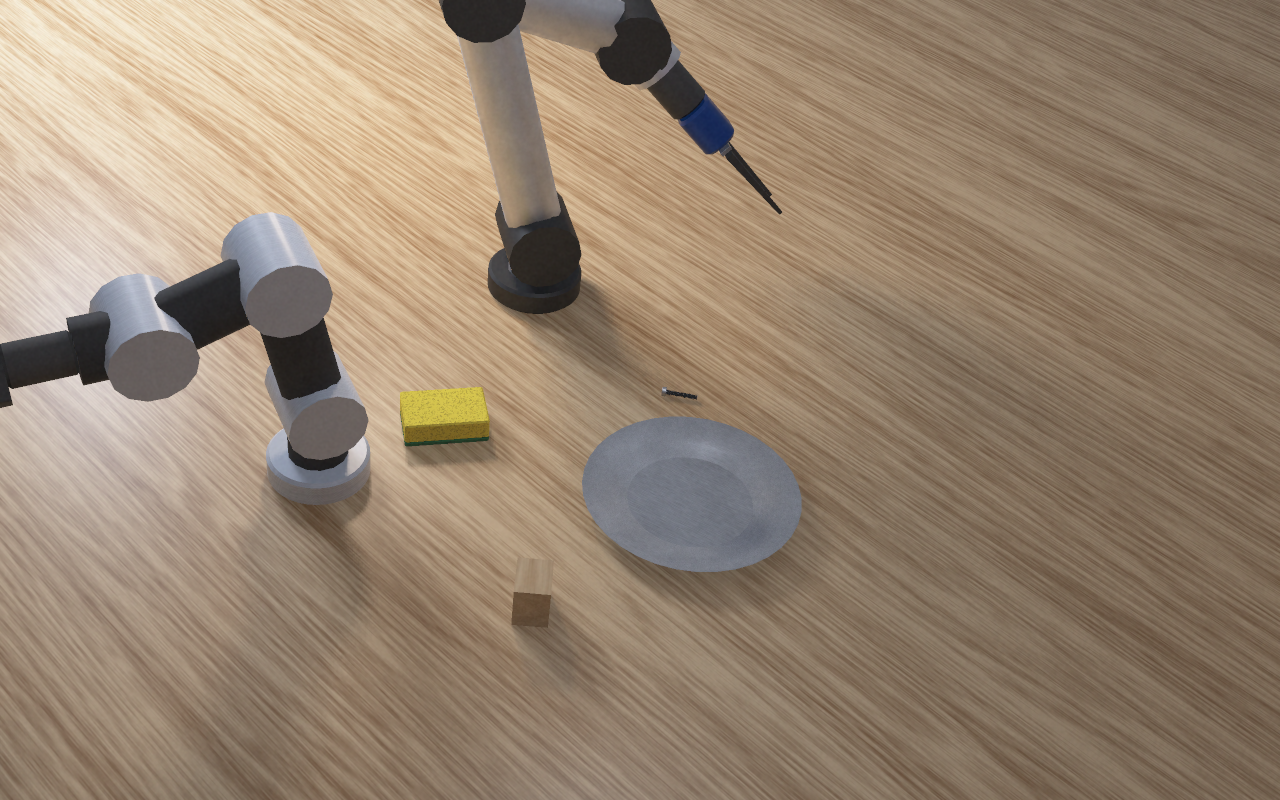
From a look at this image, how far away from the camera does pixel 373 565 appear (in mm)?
1744

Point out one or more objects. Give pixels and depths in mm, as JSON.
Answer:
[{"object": "block", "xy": [532, 592], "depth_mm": 1666}, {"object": "sponge", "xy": [444, 416], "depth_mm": 1897}]

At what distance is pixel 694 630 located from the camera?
1.721 meters

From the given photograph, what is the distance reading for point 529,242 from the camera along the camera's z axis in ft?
6.731

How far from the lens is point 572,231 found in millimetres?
2073

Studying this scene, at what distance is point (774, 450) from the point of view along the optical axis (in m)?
1.964

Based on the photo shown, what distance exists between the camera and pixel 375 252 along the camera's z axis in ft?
7.205

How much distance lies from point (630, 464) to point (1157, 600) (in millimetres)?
657

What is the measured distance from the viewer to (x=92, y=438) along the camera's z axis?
1.851 m

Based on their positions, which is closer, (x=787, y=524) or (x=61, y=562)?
(x=61, y=562)

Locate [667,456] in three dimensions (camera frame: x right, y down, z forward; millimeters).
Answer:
(35, 71, 1927)

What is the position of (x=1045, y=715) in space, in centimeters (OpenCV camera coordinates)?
(44.6, 34.7, 168.1)

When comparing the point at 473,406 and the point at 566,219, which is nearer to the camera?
the point at 473,406

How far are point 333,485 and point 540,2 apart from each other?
25.22 inches

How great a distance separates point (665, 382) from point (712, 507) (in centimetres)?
24.1

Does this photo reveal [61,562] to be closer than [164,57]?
Yes

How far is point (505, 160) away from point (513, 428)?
350mm

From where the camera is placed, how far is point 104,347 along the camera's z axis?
156.3 centimetres
